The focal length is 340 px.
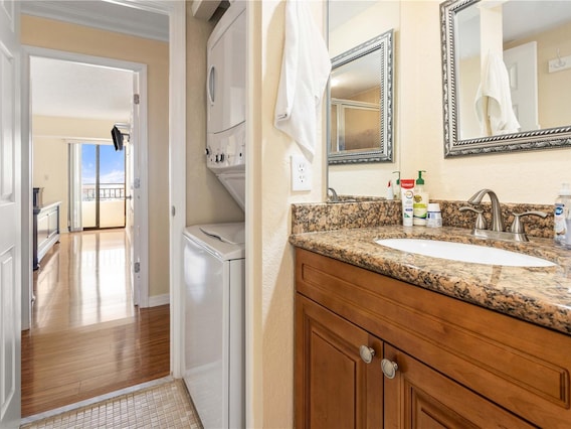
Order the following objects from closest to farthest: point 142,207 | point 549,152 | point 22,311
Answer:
point 549,152, point 22,311, point 142,207

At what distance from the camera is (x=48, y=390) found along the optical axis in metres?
1.82

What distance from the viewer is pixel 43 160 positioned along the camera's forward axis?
7.35 m

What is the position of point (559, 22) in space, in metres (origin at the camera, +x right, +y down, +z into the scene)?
(0.83, -0.58, 1.02)

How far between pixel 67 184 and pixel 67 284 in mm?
5057

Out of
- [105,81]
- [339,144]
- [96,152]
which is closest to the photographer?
[339,144]

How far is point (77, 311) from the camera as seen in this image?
2.91m

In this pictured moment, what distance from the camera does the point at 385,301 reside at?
778mm

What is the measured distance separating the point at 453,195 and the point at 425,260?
0.72 meters

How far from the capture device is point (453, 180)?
1.35 metres

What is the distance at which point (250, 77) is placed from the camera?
1107 mm

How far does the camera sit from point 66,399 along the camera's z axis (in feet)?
5.74

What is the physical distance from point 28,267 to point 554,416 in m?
3.13

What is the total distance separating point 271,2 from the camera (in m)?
1.08

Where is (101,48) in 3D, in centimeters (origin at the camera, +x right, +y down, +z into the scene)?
(-155, -139, 284)

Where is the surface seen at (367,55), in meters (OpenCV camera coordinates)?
(0.35, -0.68, 1.45)

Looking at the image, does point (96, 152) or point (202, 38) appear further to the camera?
point (96, 152)

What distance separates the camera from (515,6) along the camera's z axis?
1131 millimetres

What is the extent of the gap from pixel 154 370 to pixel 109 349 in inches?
18.0

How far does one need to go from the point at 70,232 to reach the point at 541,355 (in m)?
8.88

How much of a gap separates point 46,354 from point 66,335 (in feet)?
0.90

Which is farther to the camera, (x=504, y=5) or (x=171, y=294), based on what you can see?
(x=171, y=294)

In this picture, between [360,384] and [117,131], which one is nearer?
[360,384]
